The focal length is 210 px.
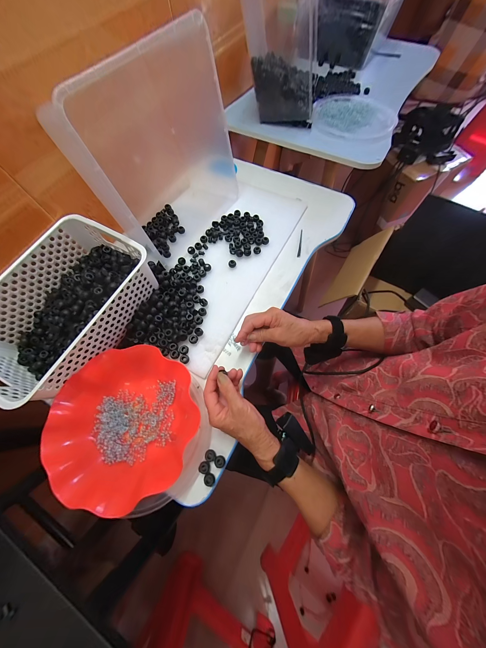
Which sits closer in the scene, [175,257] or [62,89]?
[62,89]

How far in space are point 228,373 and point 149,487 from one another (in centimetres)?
19.3

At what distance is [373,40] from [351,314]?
3.159ft

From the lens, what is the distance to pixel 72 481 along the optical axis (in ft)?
1.010

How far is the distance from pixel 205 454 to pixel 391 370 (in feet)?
1.044

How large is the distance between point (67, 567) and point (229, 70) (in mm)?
1296

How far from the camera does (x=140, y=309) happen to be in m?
0.424

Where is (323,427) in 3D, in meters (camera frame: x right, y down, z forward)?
(0.143, 0.185, 0.381)

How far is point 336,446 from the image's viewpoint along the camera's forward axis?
12.46 inches

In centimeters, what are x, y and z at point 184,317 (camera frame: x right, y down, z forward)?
(-11.9, -1.3, 43.5)

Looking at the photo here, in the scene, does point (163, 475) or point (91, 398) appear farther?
point (91, 398)

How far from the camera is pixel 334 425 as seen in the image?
0.344 meters

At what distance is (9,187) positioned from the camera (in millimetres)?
333

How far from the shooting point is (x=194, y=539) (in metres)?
0.896

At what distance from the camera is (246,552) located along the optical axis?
3.012ft

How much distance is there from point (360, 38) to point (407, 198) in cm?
60.8

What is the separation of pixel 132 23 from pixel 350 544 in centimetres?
89.2

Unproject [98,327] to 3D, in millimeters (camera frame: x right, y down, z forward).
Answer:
(-240, 6, 356)

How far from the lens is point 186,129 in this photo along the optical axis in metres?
0.508

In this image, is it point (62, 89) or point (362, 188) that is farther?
point (362, 188)

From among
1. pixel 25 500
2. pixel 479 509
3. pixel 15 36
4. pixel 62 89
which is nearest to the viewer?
pixel 479 509

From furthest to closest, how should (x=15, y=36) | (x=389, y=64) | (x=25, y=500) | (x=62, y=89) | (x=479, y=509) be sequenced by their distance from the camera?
(x=389, y=64), (x=25, y=500), (x=15, y=36), (x=62, y=89), (x=479, y=509)

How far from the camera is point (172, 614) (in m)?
0.668
